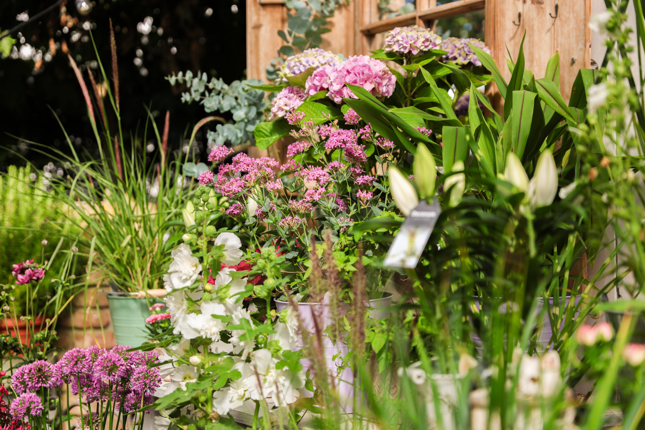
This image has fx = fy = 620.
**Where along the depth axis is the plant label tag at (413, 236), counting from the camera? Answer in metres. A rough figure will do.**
approximately 0.79 metres

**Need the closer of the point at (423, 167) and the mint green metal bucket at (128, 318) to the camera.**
the point at (423, 167)

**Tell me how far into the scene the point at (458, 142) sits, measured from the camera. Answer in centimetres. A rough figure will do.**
approximately 107 centimetres

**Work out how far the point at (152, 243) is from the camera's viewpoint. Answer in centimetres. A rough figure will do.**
approximately 163 centimetres

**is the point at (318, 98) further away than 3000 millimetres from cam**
no

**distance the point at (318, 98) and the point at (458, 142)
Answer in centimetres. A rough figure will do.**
approximately 50 centimetres

